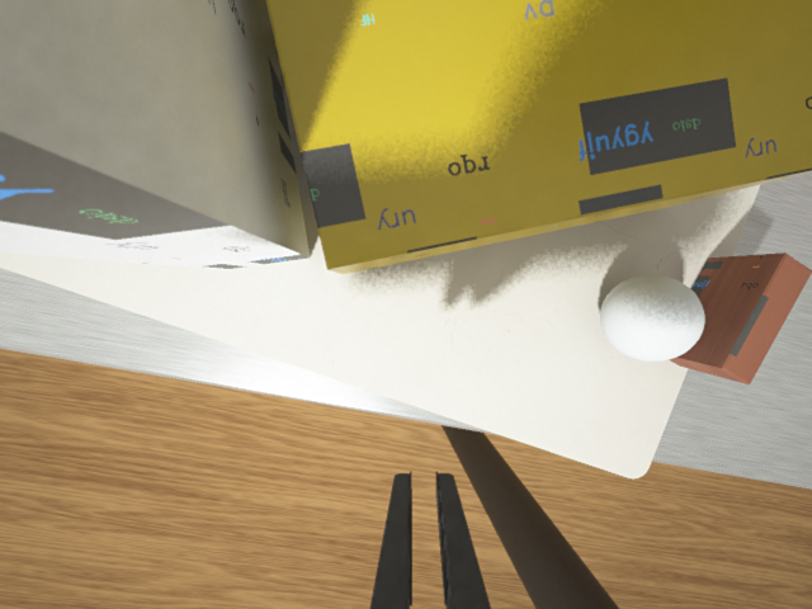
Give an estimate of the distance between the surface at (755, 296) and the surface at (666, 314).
Approx. 1.9 inches.
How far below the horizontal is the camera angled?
Approx. 83 deg.
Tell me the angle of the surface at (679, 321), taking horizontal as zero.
Approx. 8 deg.
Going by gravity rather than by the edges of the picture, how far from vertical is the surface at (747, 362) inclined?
Approx. 90 deg.
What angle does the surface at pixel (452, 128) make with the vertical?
Approx. 90 deg.
